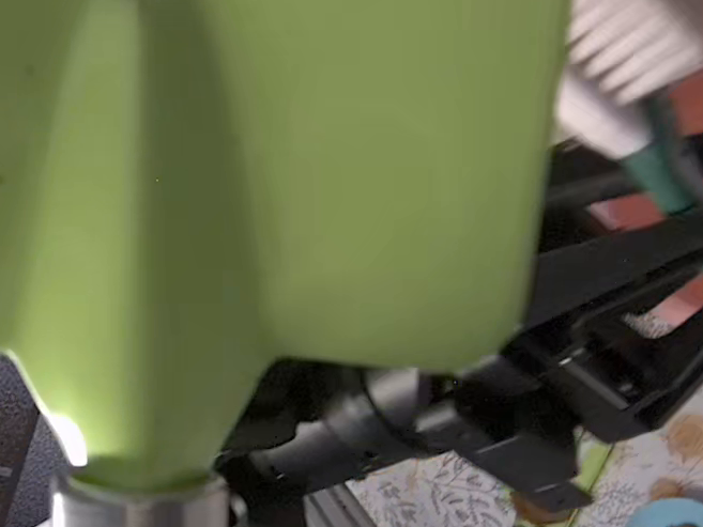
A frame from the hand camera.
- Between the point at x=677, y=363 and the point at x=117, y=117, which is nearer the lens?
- the point at x=117, y=117
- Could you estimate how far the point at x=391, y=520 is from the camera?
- 76.2 centimeters
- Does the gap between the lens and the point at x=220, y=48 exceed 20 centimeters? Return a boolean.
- false
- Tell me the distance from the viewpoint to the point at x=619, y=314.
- 22.7 centimeters
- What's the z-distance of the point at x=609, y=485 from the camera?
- 59.7 centimeters
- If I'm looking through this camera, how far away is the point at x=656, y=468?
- 57.7 centimeters
